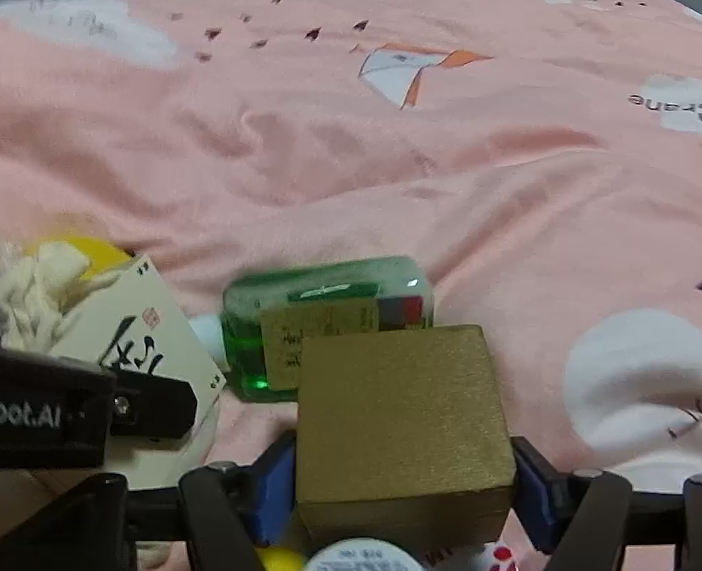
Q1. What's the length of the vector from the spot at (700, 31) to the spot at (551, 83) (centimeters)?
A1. 32.4 centimetres

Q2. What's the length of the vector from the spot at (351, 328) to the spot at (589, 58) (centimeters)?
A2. 43.8 centimetres

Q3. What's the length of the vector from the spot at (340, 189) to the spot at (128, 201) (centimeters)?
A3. 11.0 centimetres

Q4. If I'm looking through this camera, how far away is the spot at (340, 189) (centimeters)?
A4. 28.1 centimetres

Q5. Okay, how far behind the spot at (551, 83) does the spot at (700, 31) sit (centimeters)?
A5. 10.4 centimetres

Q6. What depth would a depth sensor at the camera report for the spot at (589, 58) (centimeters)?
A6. 46.9 centimetres

